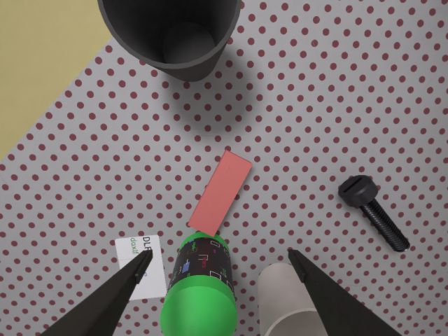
From the lens, the bolt is about 238mm away.
In the eye-in-hand camera, the up/down gap between the gripper's aim and the bottle is 50mm down.
To aim the arm at the block, jog it 1mm to the left and 5mm up.
To bring the tool in line with the bolt, nudge it right.
In the photo, the bottle is found to the left of the gripper.
The gripper's remaining advance to be level with the block is 115mm.
